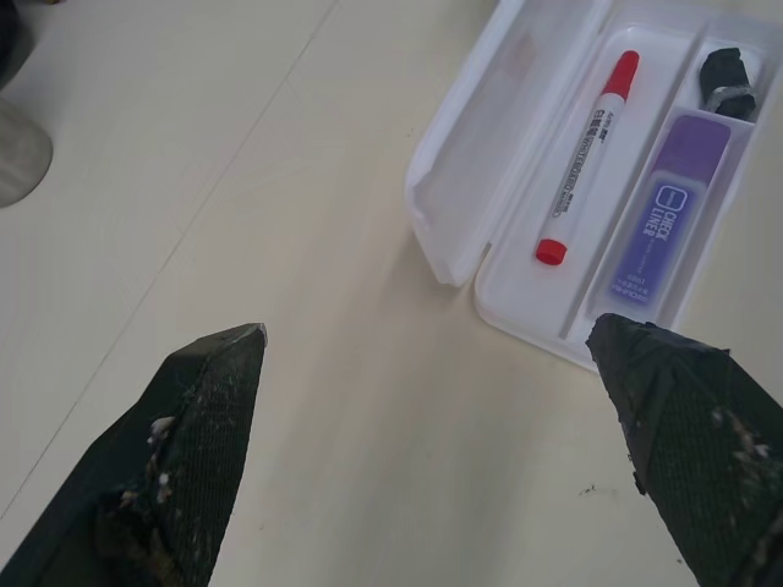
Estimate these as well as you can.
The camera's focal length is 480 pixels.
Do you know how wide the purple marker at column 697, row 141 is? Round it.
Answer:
2 centimeters
